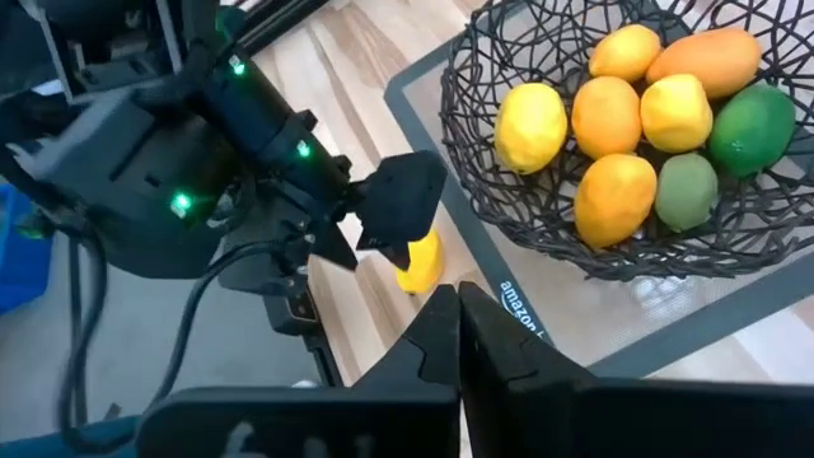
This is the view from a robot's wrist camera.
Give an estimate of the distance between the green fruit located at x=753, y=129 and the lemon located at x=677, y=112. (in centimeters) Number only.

5.3

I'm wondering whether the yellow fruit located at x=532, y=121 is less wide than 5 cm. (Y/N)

N

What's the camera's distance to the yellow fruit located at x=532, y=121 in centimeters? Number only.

36.0

